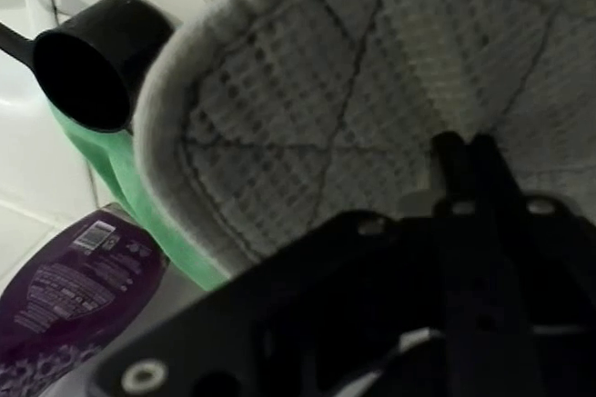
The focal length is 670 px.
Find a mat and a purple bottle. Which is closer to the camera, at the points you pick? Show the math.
Mat: pixel (490, 4), depth: about 14.1 cm
Purple bottle: pixel (71, 294), depth: about 50.2 cm
Compare the depths: 14.1 < 50.2
Closer to the camera: mat
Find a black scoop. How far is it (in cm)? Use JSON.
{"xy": [95, 62], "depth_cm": 44.0}
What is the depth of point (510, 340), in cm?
8.5
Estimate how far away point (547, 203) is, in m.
0.13
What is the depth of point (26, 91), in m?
0.55
